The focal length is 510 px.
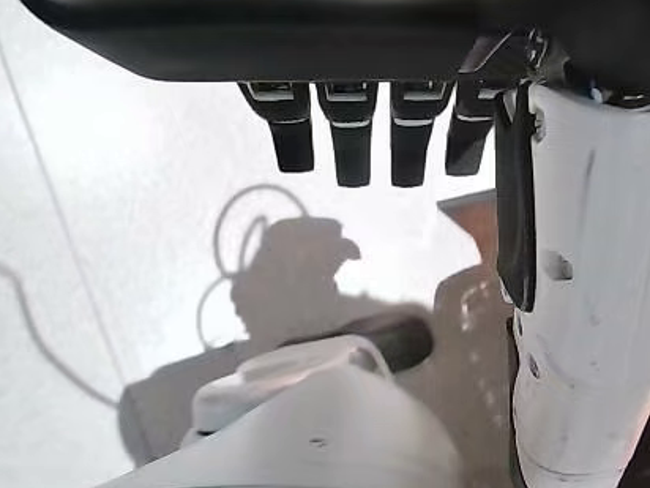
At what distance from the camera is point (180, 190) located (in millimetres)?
569

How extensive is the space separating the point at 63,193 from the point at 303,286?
10.35 inches

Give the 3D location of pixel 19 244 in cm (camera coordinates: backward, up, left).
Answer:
(-55.5, 0.1, 30.3)

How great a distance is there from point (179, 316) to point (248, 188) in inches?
5.97

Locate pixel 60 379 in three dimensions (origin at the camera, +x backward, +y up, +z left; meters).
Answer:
(-0.548, -0.132, 0.257)

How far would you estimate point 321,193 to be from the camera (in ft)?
1.90

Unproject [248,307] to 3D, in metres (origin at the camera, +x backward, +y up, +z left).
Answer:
(-0.562, -0.066, 0.080)

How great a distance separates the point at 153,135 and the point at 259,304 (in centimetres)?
21.4

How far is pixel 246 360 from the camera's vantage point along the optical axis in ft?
1.83

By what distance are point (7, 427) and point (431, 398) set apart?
42.2 centimetres

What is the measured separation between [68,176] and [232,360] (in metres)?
0.26

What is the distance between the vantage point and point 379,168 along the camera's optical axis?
23.15 inches

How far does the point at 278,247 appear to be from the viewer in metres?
0.57

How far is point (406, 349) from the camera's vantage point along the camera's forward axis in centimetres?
56.6

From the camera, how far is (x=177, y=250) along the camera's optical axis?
56.3cm

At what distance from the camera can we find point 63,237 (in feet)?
1.83

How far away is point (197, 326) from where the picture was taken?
0.56 meters

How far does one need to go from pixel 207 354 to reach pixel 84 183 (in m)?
0.22
